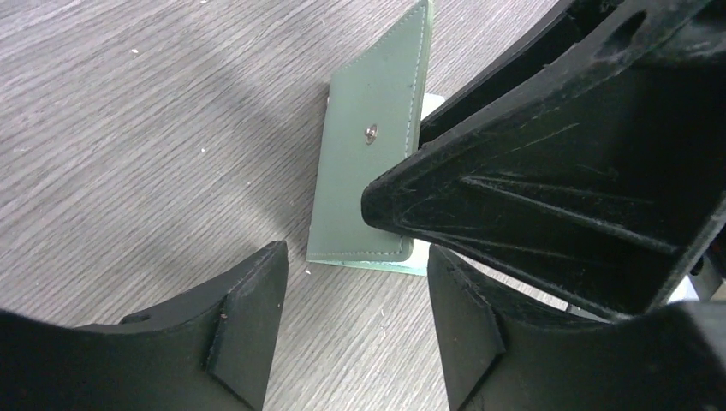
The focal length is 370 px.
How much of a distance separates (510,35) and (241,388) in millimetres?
324

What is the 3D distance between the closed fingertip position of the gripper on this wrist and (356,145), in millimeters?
48

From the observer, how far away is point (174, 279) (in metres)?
0.162

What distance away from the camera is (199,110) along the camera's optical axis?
0.584ft

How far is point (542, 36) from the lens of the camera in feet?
0.348

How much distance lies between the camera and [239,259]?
0.176 metres

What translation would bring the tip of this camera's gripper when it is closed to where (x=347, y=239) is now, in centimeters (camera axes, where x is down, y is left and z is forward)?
(-0.4, 0.4, 0.8)

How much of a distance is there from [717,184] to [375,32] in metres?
0.209

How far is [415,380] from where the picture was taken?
8.35 inches

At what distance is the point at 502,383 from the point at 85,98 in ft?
0.614

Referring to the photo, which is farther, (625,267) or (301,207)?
(301,207)

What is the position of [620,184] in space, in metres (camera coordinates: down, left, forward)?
(-0.005, -0.060, 0.085)

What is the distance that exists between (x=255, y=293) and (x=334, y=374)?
0.343 feet

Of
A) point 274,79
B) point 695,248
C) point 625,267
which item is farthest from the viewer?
point 274,79

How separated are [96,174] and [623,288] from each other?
0.192 m

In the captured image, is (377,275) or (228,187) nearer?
(228,187)

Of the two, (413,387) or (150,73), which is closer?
(150,73)

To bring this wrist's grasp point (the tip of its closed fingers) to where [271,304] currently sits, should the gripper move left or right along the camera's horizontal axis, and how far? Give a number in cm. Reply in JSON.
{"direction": "left", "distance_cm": 2.8}

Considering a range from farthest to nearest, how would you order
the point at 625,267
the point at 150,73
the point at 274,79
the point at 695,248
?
1. the point at 274,79
2. the point at 150,73
3. the point at 625,267
4. the point at 695,248

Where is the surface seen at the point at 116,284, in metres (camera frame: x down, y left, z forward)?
(0.032, 0.102, 0.151)

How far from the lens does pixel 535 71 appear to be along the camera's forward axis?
0.112m

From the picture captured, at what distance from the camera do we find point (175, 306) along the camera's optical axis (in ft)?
0.277

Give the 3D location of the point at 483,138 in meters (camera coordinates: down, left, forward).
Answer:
(-0.016, -0.029, 0.089)

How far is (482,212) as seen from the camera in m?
0.105

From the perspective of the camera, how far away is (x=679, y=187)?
3.07 inches

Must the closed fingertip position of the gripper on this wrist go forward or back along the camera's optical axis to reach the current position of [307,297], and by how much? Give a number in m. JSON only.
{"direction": "forward", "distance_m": 0.040}

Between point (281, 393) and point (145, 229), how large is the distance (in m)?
0.098
